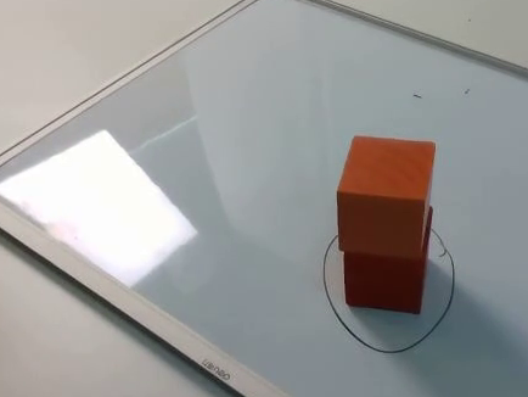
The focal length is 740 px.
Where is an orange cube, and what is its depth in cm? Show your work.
Position in the image: (383, 196)
Edges: (377, 255), (389, 139)
Span in the image = √((389 - 377)² + (255 - 139)²) = 117 px
Real span ≈ 6.7 cm
Depth = focal length · real span / span in the image = 740 · 6.7 / 117 = 42.4 cm
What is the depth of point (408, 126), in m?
0.61
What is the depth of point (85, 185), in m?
0.58
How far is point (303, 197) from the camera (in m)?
0.56
